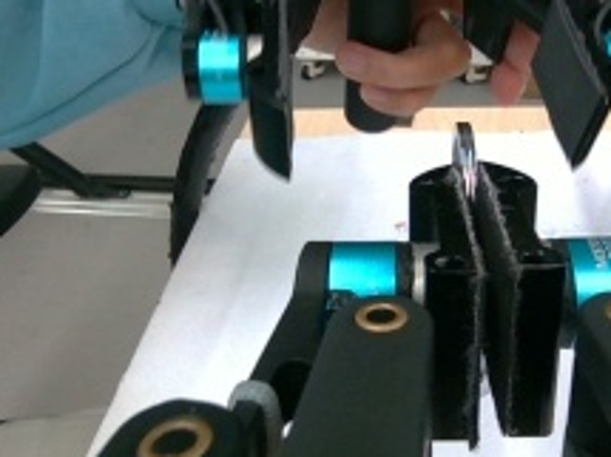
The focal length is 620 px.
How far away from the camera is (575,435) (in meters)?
0.075

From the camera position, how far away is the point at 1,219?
0.500 m

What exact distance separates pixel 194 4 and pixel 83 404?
4.036 feet

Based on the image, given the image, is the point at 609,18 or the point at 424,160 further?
the point at 424,160

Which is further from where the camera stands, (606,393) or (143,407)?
(143,407)

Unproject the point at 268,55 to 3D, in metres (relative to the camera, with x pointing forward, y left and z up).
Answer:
(0.153, 0.009, 0.043)

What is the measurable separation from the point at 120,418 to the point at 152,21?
7.71 inches

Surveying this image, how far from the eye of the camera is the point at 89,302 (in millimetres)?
1493

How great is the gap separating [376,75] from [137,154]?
1.827 m

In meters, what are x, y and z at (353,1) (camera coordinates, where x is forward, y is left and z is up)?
(0.239, -0.019, 0.090)

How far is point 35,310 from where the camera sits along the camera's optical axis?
1.489m

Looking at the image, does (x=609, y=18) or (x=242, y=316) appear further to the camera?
(x=242, y=316)

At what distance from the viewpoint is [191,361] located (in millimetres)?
353

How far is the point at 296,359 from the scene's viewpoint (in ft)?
0.258

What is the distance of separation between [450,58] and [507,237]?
0.559 ft

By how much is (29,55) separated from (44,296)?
51.97 inches

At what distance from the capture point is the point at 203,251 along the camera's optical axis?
0.430m

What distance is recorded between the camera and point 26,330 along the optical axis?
1443 mm

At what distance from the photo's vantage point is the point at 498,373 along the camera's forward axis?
0.286ft

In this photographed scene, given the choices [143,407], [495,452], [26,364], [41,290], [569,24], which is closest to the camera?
[569,24]

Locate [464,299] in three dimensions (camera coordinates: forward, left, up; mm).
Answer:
(82, -22, -10)

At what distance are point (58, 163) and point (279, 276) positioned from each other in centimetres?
156.0

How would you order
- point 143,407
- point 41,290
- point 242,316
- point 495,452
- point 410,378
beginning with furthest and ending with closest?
1. point 41,290
2. point 242,316
3. point 143,407
4. point 495,452
5. point 410,378
